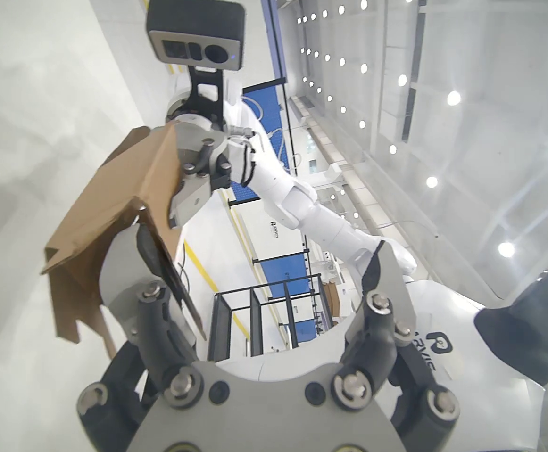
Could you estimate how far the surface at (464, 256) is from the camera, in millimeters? approx. 3963 millimeters
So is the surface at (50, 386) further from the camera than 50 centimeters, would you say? nope
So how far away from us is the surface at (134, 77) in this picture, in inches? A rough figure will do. approx. 65 inches
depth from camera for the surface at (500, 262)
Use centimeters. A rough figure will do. approx. 338 centimeters
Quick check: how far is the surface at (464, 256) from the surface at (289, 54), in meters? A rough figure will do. approx. 6.73 meters
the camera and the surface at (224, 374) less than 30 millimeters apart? nope
